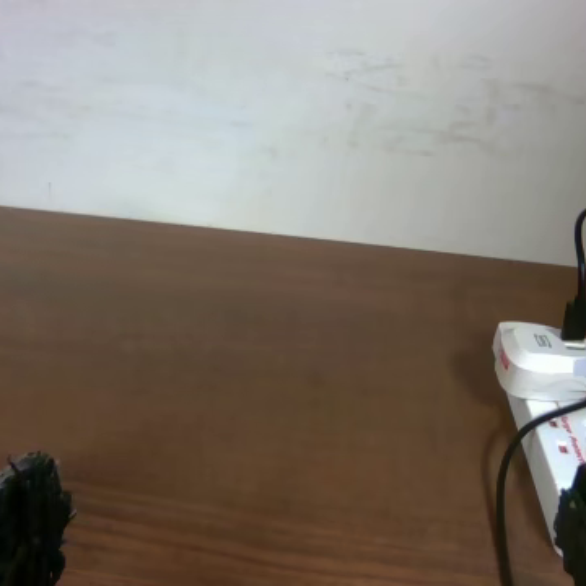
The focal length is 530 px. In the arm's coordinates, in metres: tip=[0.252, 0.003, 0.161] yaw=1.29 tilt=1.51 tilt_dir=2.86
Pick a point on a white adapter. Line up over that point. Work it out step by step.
White adapter: pixel (549, 368)
Going straight down, the gripper lands: below the picture
Error right in the picture ~ 0.157 m
Error up in the picture ~ 0.214 m
Picture right, in the arm's axes = (cos(yaw), sin(yaw)) = (cos(1.29), sin(1.29)) = (0.277, 0.961)
Picture up, in the arm's axes = (-sin(yaw), cos(yaw)) = (-0.961, 0.277)
Move = error right * picture right + error up * picture up = 0.157 * (0.277, 0.961) + 0.214 * (-0.961, 0.277) = (-0.162, 0.210) m
Goal = tip + move = (0.252, 0.003) + (-0.162, 0.210) = (0.090, 0.213) m
Distance to move = sqrt((-0.162)**2 + 0.210**2) = 0.265 m
Lined up before the move (within 0.02 m)? 0.265 >= 0.02, so no
